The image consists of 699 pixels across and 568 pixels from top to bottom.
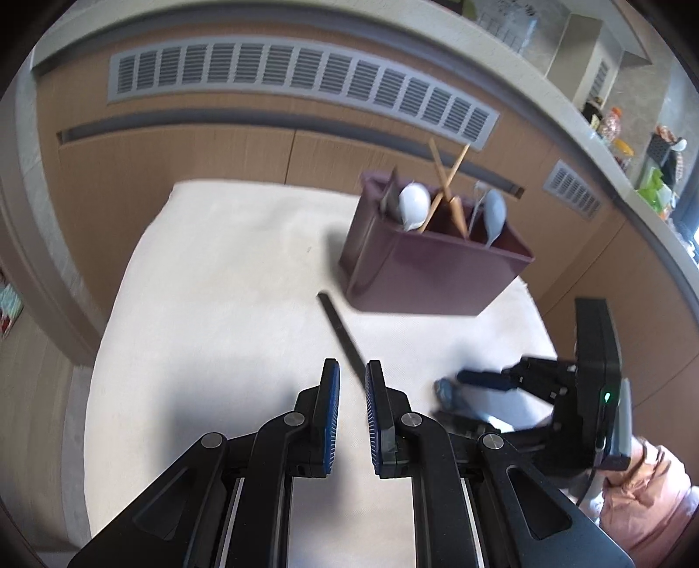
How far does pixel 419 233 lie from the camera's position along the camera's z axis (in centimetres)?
18.5

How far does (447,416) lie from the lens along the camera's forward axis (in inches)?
8.03

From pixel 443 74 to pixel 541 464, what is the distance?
44.3 centimetres

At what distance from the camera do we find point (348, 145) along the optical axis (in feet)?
1.125

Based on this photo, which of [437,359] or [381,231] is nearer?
[381,231]

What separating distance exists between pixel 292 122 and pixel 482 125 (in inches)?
11.36

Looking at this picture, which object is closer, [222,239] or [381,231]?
[381,231]

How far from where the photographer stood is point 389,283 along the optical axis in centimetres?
22.7

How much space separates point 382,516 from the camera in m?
0.143

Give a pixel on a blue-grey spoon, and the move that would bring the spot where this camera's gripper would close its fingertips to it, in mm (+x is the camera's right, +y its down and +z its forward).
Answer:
(494, 214), offset (163, -125, 132)

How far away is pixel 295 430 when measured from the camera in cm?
7.2

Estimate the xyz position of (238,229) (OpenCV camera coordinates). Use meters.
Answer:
(-0.129, -0.075, 0.285)

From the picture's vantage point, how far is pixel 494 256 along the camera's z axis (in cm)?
21.6

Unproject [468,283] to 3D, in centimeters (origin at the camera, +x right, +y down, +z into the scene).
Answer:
(11.5, -1.1, 24.5)

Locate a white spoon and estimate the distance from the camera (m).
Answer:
(413,203), 0.234 m

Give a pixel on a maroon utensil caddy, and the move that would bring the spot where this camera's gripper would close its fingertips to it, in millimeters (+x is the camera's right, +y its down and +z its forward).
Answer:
[428, 271], offset (67, -54, 90)

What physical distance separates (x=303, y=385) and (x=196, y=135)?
1.154 feet

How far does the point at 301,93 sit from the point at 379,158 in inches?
6.03

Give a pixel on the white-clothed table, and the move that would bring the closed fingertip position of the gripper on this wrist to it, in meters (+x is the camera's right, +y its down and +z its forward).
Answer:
(210, 284), offset (-0.131, -0.044, 0.097)

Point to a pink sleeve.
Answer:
(647,494)

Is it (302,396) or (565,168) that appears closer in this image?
(302,396)

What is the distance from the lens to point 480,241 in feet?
0.926
